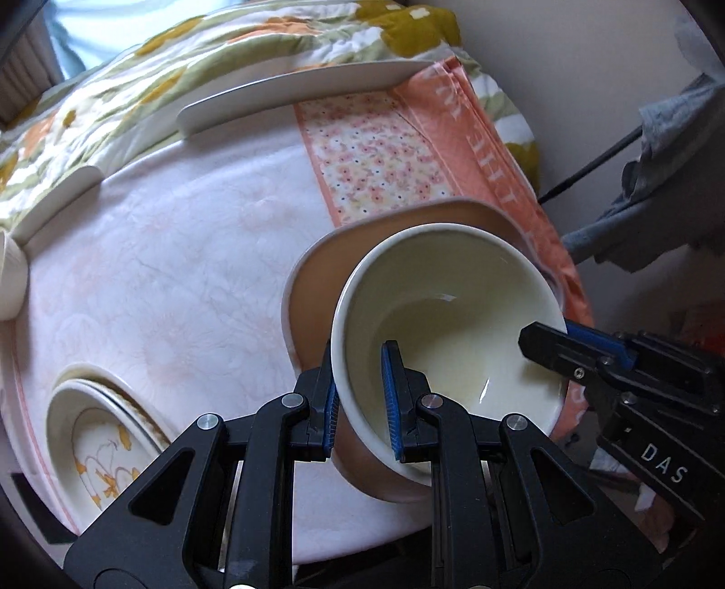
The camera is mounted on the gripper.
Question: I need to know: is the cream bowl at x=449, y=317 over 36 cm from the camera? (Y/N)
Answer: N

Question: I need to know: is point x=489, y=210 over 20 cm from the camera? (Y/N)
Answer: N

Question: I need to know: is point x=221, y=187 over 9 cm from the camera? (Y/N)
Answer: Y

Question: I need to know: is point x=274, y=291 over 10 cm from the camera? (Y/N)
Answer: Y

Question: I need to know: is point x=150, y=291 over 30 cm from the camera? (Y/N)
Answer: N

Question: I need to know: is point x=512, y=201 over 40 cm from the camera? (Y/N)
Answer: N

